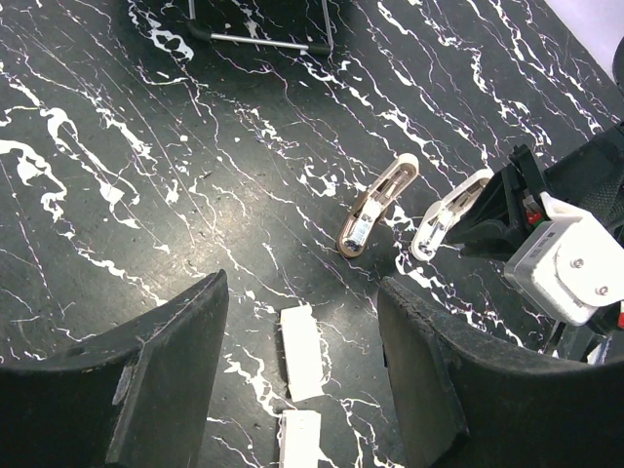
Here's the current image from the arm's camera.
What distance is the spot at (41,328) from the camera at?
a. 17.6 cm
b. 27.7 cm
b

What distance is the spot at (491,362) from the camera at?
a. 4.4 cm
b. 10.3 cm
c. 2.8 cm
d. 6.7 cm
d

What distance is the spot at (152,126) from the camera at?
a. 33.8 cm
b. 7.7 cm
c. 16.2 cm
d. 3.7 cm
a

